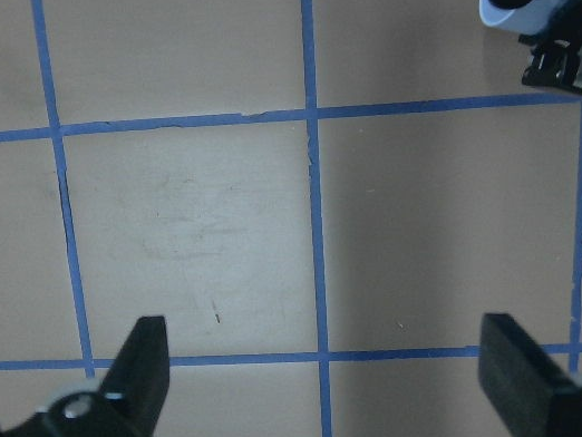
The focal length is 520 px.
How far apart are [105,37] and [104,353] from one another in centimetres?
31.1

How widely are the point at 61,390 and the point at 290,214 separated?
305mm

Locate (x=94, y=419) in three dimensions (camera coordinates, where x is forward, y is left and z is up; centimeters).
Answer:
(9.7, 3.6, -3.7)

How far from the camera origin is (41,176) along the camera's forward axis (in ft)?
1.627

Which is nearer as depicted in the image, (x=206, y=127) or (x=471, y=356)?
(x=206, y=127)

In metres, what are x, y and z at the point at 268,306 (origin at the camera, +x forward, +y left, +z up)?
(0.515, 0.023, -0.086)

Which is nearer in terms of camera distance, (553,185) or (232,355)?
(553,185)

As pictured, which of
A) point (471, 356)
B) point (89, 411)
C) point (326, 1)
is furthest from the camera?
point (471, 356)

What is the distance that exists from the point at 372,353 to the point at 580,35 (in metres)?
0.333

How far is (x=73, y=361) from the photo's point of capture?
540 mm

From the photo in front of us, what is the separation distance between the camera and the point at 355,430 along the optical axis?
542mm

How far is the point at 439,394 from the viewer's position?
0.528 meters

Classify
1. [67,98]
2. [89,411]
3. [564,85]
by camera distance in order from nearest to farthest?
[89,411] → [564,85] → [67,98]

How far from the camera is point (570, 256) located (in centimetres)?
49.0

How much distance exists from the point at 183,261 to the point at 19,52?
0.803ft

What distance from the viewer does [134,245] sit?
50.8 centimetres

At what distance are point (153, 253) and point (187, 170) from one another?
90 mm

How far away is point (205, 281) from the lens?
1.681 feet

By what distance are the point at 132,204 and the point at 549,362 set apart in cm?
43.8

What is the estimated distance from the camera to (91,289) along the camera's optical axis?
0.520 meters

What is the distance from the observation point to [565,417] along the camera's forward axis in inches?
3.94

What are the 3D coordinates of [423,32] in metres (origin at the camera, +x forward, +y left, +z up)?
(0.450, -0.115, 0.162)

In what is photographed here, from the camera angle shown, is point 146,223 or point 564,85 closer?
point 564,85
